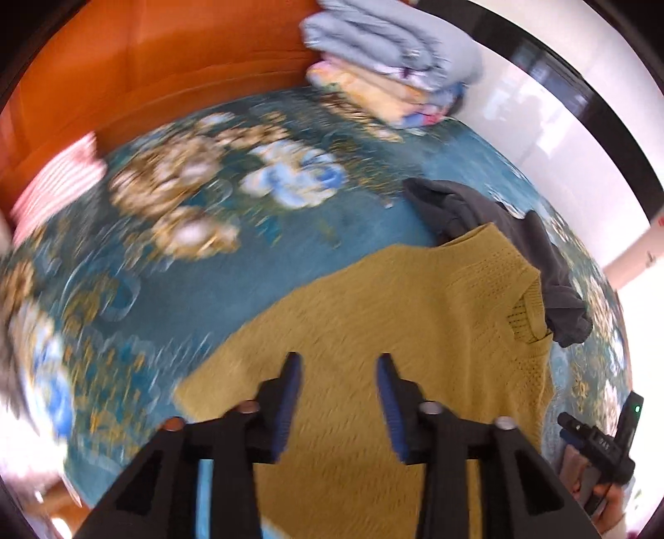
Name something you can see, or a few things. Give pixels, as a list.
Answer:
- orange wooden headboard [145, 70]
- pink striped cloth [57, 182]

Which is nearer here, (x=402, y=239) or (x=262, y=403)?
(x=262, y=403)

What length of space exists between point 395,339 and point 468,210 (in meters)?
0.253

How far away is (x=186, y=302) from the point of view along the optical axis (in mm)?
257

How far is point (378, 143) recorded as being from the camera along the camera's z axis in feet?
1.856

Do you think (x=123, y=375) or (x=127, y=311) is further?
(x=127, y=311)

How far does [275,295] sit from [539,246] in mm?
455

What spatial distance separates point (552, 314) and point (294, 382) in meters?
0.456

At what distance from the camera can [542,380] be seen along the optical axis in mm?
310

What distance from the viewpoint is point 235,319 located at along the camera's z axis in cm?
26.6

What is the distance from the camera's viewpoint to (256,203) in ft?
1.174

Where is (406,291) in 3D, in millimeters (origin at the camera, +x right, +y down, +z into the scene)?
(91, 0, 317)

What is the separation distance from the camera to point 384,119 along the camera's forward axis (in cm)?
64.1

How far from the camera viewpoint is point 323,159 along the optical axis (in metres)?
0.461

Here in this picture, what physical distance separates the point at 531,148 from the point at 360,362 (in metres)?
1.650

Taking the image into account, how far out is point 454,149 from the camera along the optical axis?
0.743 metres

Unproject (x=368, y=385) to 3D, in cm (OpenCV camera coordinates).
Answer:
(3.6, 9.8, 25.4)
